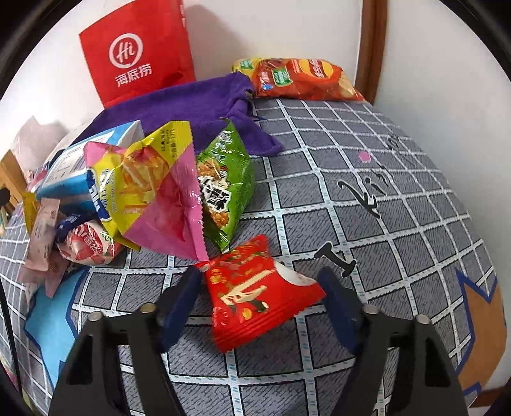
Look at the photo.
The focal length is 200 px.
Question: Would the green packet at <223, 182> go between two walls 0.8 in apart?
(A) No (B) Yes
Answer: A

Question: Given the red snack packet at <255, 294> and the grey checked cloth, return the one farther from the camera.
(A) the grey checked cloth (B) the red snack packet
Answer: A

Question: I need to know which is nearer the camera, the green packet at <223, 182> or the pink-and-yellow bag.
(A) the pink-and-yellow bag (B) the green packet
Answer: A

Question: Work out how far the green packet at <223, 182> is from the pink-and-yellow bag at <153, 189>.
(A) 1.9 in (B) 19.5 in (C) 8.9 in (D) 4.1 in
Answer: A

Question: Roughly how long would you say the green packet at <223, 182> is?
(A) 2.9 in (B) 4.1 in
Answer: A

